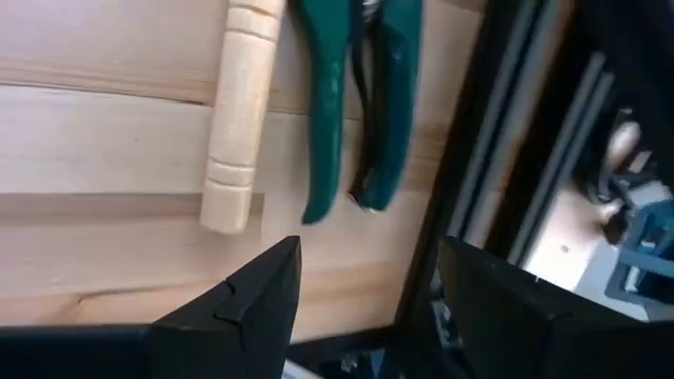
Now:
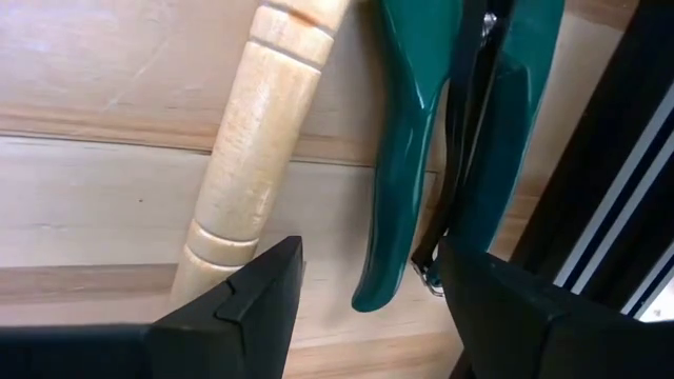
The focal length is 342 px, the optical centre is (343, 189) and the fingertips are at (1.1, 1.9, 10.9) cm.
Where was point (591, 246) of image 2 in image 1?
[476, 188]
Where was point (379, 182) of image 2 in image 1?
[313, 128]
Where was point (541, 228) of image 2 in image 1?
[447, 172]
